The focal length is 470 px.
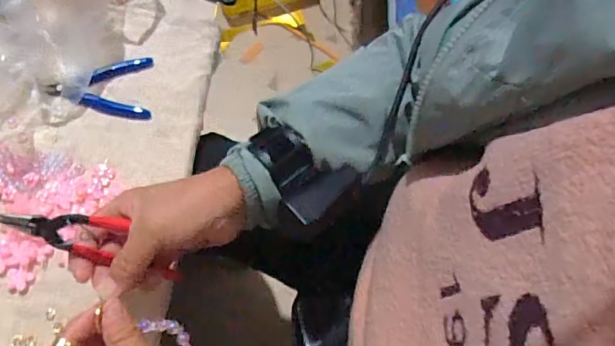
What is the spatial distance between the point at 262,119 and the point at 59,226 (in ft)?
0.568

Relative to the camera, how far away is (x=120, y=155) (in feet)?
1.577

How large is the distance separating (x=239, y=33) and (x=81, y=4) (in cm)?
72.4

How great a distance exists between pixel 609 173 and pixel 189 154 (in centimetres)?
38.8

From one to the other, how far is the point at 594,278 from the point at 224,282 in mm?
489

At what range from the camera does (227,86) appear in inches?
43.90

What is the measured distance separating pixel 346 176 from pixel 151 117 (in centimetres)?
25.1

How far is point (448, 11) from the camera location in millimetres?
382

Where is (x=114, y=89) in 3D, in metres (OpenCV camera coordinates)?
(-0.222, -0.096, 0.505)

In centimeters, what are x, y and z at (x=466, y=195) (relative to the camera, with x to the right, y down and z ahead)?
(8.2, 1.0, 26.5)

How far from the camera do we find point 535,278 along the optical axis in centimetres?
21.5

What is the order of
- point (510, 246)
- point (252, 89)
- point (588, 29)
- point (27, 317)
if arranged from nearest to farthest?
point (588, 29) → point (510, 246) → point (27, 317) → point (252, 89)

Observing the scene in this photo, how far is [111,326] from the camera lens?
0.321 m

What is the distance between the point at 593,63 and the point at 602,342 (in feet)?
0.363

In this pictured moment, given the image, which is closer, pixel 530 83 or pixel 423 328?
pixel 530 83

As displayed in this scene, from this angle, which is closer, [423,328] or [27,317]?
[423,328]

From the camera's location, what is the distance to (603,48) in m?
0.205

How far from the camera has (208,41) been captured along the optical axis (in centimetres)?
55.8

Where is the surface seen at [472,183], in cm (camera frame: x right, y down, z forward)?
(8.5, 0.4, 26.3)

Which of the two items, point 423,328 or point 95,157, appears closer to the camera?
point 423,328

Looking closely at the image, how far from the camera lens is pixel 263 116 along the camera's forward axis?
38.0cm

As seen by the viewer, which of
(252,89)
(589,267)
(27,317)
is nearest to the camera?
(589,267)

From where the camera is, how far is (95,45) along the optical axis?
52.7 centimetres
